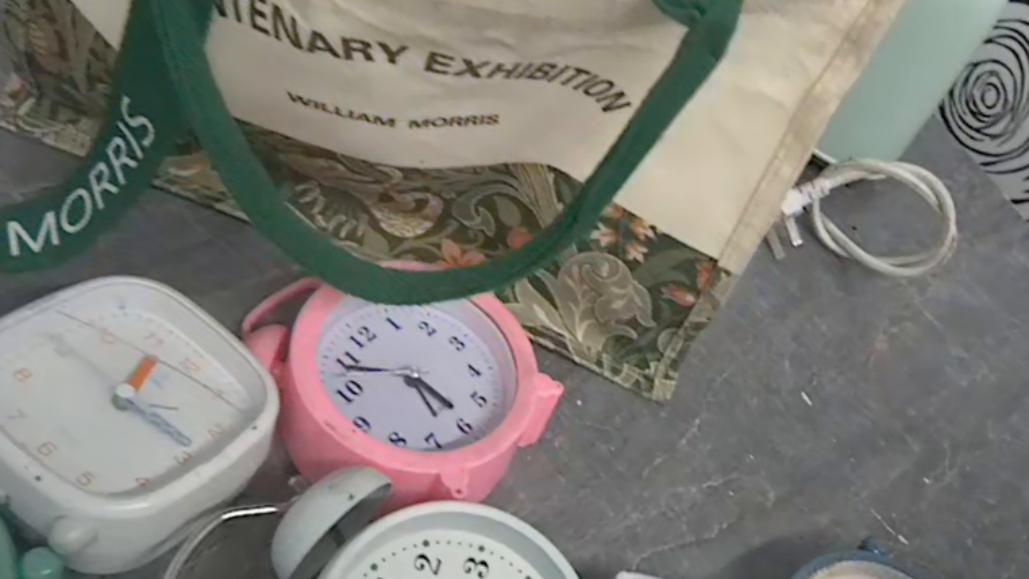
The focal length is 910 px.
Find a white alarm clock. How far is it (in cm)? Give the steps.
Location: (106, 405)
Edge pixels: (10, 315), (209, 511)
Span in pixels = sqrt((209 - 10)^2 + (511 - 315)^2) = 279 px
Real span: about 9.6 cm
Distance = focal length * real span / span in pixels = 910 * 9.6 / 279 = 31.3 cm
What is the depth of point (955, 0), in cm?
56.2
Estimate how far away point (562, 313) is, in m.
0.468
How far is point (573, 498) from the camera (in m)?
0.422
